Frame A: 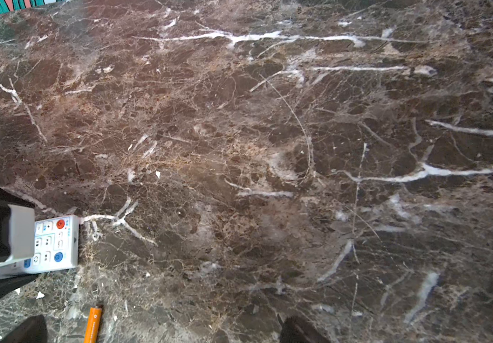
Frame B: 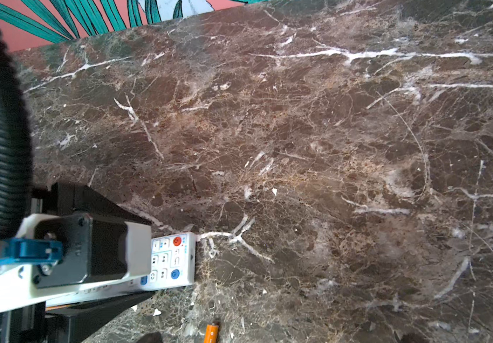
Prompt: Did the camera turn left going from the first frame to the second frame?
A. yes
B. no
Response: A

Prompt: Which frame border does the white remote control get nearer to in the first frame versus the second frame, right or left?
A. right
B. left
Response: B

